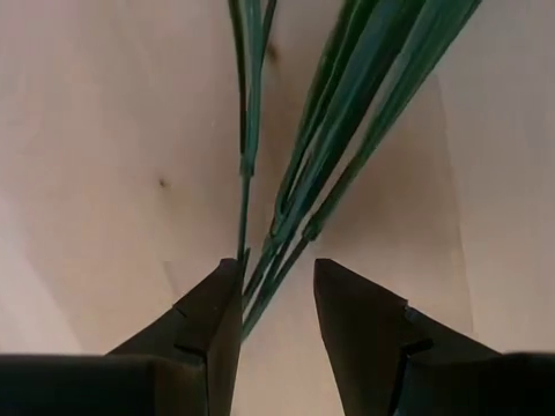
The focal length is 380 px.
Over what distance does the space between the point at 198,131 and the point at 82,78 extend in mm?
40

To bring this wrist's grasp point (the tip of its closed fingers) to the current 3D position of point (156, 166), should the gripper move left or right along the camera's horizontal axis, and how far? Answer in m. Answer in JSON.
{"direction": "left", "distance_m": 0.041}

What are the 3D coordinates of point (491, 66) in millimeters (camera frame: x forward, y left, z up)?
(100, -55, 36)

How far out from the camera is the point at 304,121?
0.358ft

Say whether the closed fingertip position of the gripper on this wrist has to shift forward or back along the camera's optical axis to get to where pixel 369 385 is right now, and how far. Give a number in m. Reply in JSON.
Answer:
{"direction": "back", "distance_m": 0.032}

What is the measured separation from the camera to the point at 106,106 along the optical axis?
11.4cm

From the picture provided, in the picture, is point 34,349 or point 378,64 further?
point 34,349

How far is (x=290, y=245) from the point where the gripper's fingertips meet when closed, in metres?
0.014

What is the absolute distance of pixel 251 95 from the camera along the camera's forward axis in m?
0.108

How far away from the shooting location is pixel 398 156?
10.9 centimetres

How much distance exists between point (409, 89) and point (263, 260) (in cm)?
6.7

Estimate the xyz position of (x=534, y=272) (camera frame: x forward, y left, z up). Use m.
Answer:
(0.115, -0.075, -0.019)

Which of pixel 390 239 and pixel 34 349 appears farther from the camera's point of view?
pixel 34 349

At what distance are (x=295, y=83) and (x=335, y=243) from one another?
0.050m

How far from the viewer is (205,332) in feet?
0.205

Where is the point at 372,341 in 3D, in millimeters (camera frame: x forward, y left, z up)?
(75, -19, -26)

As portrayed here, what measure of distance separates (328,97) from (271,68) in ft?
0.059

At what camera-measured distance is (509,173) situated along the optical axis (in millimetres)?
107

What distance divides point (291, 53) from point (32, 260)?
0.119 m

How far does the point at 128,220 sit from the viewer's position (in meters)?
0.125

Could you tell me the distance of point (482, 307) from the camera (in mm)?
120

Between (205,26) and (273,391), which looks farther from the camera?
(273,391)

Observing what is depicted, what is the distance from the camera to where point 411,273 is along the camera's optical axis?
119mm

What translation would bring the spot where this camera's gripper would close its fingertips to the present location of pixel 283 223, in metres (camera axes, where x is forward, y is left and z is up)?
(0.009, 0.000, 0.015)

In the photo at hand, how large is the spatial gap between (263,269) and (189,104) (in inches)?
2.26
